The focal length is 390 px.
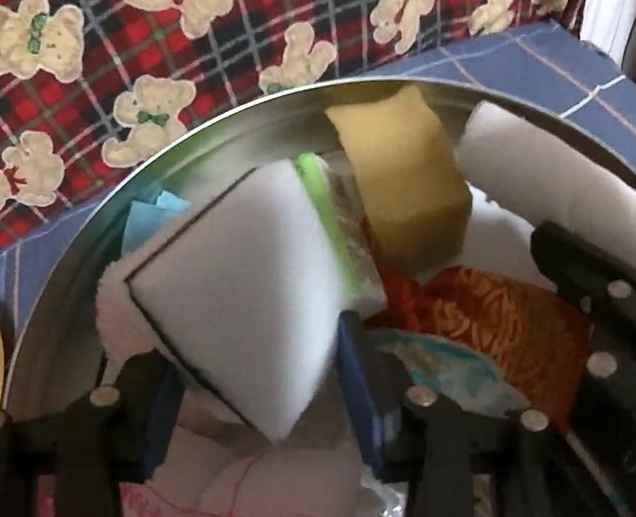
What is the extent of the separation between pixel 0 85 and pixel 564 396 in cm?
30.7

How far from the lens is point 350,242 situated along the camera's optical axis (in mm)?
144

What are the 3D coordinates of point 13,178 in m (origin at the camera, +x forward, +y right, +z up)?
(0.195, -0.200, 0.050)

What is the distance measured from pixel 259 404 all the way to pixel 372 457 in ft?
0.10

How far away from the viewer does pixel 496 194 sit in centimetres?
12.7

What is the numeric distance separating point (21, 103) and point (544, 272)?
271 mm

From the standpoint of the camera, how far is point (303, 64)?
0.25m

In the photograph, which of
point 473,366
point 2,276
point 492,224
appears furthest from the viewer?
point 2,276

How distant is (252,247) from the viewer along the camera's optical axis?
99 millimetres

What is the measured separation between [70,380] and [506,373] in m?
0.17

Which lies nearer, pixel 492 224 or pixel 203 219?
pixel 203 219

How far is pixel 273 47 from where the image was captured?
22.9cm

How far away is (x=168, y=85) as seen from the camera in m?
0.21

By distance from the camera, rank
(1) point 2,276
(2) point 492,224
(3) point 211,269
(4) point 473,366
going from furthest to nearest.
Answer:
1. (1) point 2,276
2. (2) point 492,224
3. (4) point 473,366
4. (3) point 211,269

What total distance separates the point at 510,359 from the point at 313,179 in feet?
0.34

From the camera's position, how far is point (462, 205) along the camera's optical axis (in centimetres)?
14.0

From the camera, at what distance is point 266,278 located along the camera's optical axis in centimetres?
9.9

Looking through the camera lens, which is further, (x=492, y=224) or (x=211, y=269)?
(x=492, y=224)

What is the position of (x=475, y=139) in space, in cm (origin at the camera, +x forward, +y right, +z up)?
(12.4, 5.6, 4.0)

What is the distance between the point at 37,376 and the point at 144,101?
178 millimetres

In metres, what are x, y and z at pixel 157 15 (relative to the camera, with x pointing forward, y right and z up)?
(0.175, -0.088, 0.137)

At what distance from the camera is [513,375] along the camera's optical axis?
11.9cm

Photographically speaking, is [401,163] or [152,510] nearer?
[152,510]
